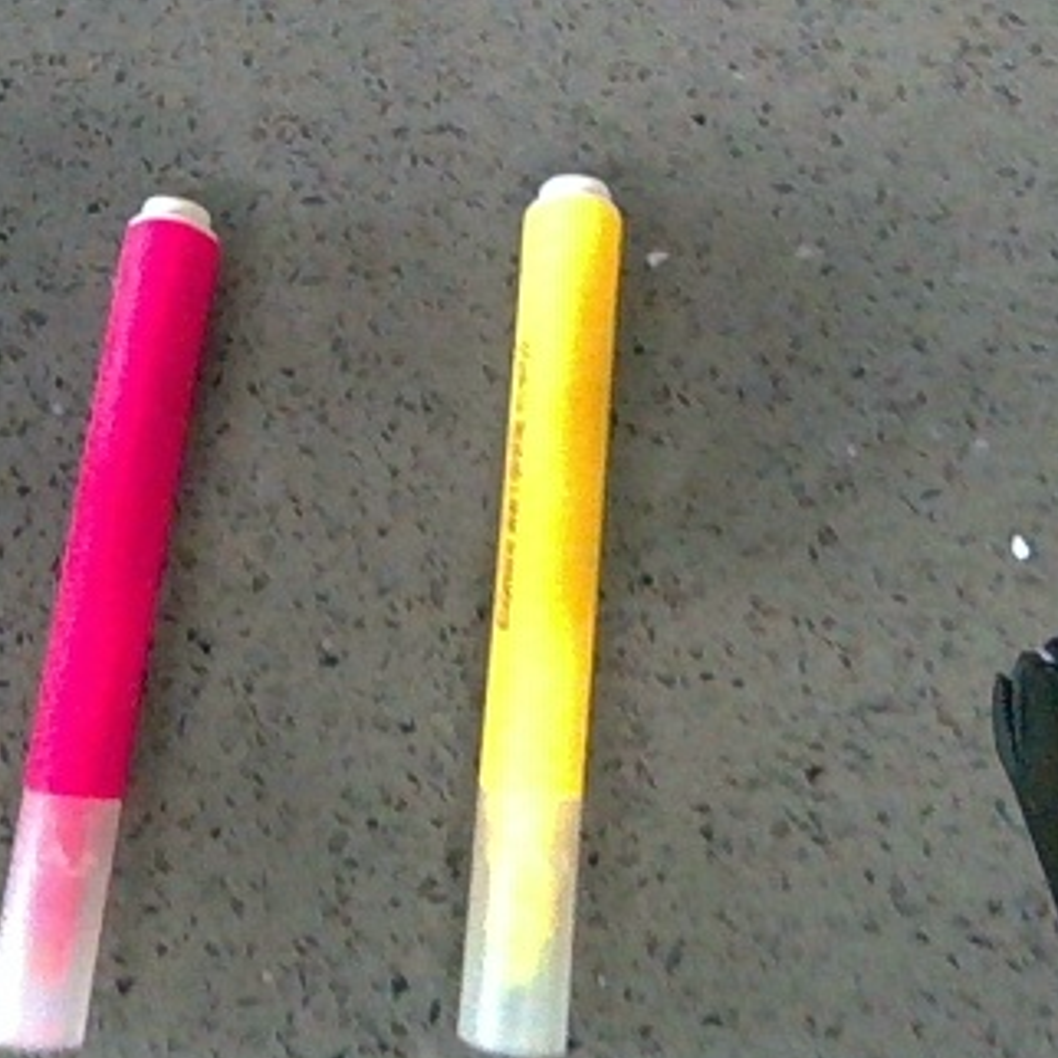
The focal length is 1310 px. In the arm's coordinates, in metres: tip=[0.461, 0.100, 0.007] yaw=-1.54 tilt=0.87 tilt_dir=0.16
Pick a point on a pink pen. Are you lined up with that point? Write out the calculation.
Pink pen: at (93, 675)
Where the gripper would land if lowered straight down: (483, 754)
Gap right in the picture: about -0.058 m
Gap up in the picture: about 0.011 m
Picture right, in the arm's axes = (cos(yaw), sin(yaw)) = (cos(-1.54), sin(-1.54)) = (0.031, -1.000)
Picture up, in the arm's axes = (-sin(yaw), cos(yaw)) = (1.000, 0.031)
Move = gap right * picture right + gap up * picture up = -0.058 * (0.031, -1.000) + 0.011 * (1.000, 0.031) = (0.009, 0.058) m
Target = tip + move = (0.461, 0.100) + (0.009, 0.058) = (0.470, 0.158) m
Length of the move = sqrt(0.009^2 + 0.058^2) = 0.059 m
Lined up (within 0.02 m)? 0.059 >= 0.02, so no
